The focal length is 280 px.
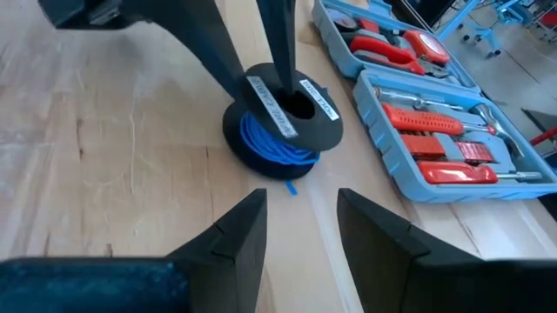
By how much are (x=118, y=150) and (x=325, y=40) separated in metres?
0.23

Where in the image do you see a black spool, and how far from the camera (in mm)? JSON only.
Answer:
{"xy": [283, 117], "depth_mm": 151}

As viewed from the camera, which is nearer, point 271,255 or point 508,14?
point 271,255

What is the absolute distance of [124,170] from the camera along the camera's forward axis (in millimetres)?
139

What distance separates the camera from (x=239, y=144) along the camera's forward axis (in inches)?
6.60

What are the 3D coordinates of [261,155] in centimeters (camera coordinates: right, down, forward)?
(-1.0, 0.0, 16.4)

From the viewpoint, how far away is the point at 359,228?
0.08 m

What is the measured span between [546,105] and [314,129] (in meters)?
4.64

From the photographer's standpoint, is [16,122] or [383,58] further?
[383,58]

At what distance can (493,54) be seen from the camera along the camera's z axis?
12.350 ft

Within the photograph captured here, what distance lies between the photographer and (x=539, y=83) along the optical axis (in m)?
3.81

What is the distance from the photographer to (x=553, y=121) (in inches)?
123.44

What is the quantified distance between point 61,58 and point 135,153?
8.0cm

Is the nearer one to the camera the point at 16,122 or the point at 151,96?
the point at 16,122

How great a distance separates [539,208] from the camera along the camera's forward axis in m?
0.28

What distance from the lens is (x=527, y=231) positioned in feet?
0.80

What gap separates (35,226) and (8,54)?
0.351 feet

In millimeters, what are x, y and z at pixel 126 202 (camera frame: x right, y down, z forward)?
(-71, 22, 130)
